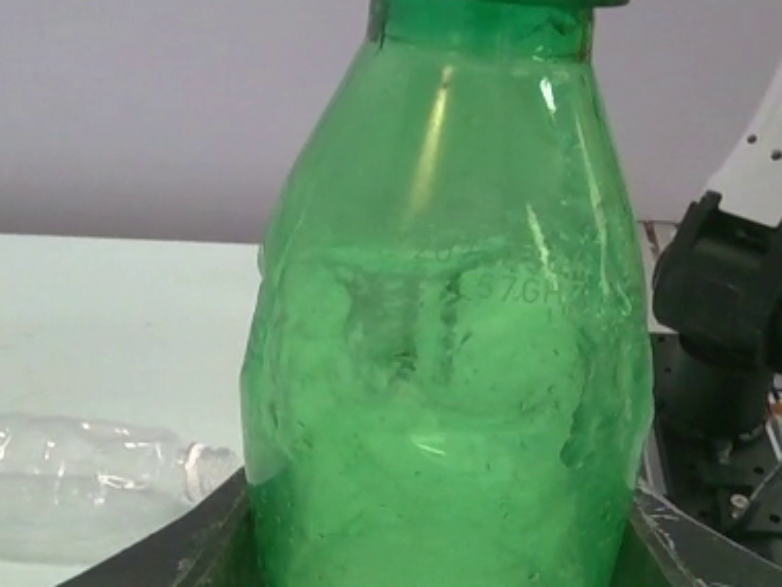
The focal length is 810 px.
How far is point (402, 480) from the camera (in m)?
0.098
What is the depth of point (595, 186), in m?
0.093
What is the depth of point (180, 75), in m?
0.727
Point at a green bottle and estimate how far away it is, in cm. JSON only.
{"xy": [447, 373], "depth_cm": 9.2}
